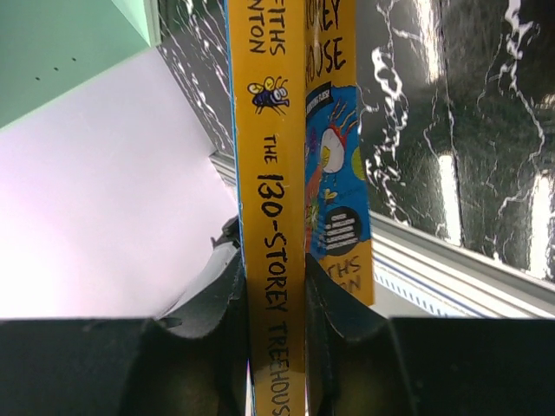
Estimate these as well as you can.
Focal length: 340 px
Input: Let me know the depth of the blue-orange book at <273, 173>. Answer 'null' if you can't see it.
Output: Estimated at 92 mm.
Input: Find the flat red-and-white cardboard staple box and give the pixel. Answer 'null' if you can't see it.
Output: null
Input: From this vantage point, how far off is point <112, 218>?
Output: 790 mm or so.
